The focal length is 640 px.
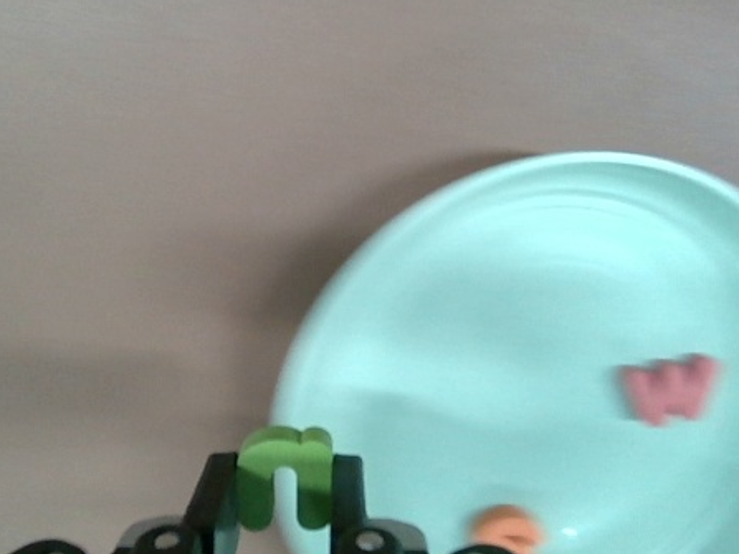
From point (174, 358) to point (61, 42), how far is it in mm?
110

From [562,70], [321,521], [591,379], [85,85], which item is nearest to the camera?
[321,521]

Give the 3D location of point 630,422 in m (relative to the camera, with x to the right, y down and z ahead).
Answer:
(0.099, 0.055, 0.250)

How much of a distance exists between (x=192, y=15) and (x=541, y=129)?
12.2 centimetres

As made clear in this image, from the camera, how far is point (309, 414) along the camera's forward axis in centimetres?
21.9

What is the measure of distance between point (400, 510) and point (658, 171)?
0.15 m

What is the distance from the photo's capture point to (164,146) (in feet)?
0.67

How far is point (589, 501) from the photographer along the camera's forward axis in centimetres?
25.6

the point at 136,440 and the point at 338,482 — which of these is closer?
the point at 338,482

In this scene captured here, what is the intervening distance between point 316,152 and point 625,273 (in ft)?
0.39

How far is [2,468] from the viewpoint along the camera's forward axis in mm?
224

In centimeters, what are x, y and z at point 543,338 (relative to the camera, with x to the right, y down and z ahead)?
(6.2, 2.2, 23.6)

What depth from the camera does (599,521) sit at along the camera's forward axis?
25.9 cm

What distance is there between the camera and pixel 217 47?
0.20 meters

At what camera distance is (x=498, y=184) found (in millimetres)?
201

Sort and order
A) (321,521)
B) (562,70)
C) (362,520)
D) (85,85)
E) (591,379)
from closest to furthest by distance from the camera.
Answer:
(362,520)
(321,521)
(85,85)
(562,70)
(591,379)

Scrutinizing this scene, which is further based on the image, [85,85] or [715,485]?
[715,485]

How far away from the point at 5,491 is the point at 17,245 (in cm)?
9.3

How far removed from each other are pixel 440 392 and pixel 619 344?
69 millimetres

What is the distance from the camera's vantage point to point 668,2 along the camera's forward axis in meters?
0.22

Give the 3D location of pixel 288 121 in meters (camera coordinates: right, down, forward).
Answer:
(-0.027, -0.051, 0.209)

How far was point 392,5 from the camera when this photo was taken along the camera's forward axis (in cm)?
20.5

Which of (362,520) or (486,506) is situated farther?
(486,506)
